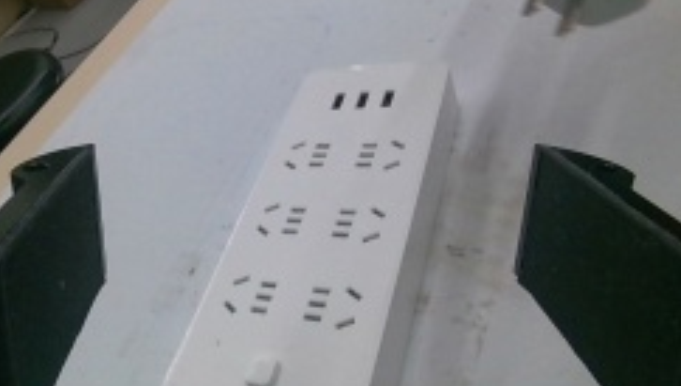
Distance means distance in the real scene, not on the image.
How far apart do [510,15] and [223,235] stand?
0.22m

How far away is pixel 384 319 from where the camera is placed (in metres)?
0.24

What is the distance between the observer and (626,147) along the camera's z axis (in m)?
0.30

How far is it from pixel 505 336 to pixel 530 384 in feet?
0.07

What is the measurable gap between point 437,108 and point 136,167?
0.21 meters

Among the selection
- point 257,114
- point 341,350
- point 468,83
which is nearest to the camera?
point 341,350

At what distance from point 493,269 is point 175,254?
0.558 ft

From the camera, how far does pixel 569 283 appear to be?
0.10m

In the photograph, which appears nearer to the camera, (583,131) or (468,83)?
(583,131)

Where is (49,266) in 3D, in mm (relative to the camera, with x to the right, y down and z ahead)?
(-40, 10, 80)

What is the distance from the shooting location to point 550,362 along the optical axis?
0.805 feet

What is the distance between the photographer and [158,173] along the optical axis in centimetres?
39.3

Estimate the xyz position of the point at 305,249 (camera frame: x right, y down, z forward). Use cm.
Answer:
(-1.7, 2.5, 27.6)

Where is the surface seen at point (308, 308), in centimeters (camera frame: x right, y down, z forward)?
(-1.4, 4.8, 25.5)

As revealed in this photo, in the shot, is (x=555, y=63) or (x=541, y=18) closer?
(x=555, y=63)

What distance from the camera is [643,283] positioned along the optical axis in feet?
0.27

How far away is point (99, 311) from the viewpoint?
32.6 cm

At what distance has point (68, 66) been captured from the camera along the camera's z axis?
2.08 m

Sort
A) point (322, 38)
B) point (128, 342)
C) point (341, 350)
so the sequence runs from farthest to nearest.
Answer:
1. point (322, 38)
2. point (128, 342)
3. point (341, 350)

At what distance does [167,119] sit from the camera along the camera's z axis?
0.43 m

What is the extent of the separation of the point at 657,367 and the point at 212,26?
47.6cm

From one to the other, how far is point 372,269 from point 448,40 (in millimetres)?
193

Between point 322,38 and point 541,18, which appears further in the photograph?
point 322,38
